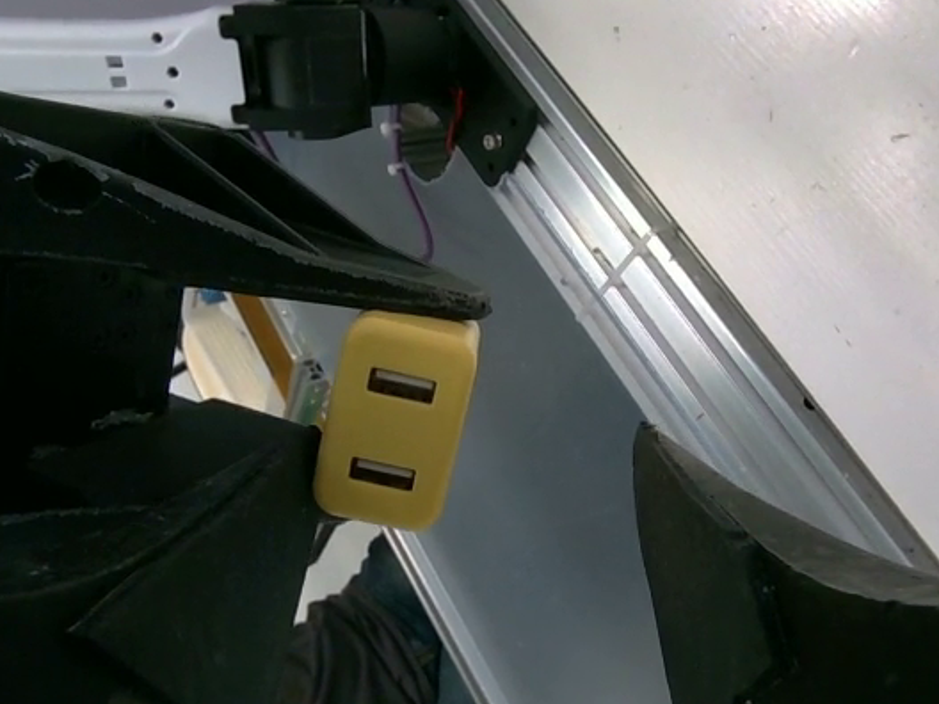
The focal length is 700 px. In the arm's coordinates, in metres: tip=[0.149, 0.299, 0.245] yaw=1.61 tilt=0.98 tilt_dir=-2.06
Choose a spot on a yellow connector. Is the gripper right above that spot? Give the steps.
Yellow connector: at (406, 370)
Where the gripper would land: (475, 436)
Offset right in the image: about 0.002 m
Offset up in the image: about 0.022 m
Image right, in the arm's axes = (cos(yaw), sin(yaw)) = (cos(1.61), sin(1.61)) = (-0.039, 0.999)
Image up, in the arm's axes = (-sin(yaw), cos(yaw)) = (-0.999, -0.039)
Move = offset right * image right + offset up * image up = 0.002 * (-0.039, 0.999) + 0.022 * (-0.999, -0.039) = (-0.022, 0.001) m
New position = tip + move = (0.149, 0.299) + (-0.022, 0.001) = (0.127, 0.300) m
Length of the move = sqrt((-0.022)^2 + 0.001^2) = 0.022 m
Lined up (within 0.02 m)? 0.022 >= 0.02, so no
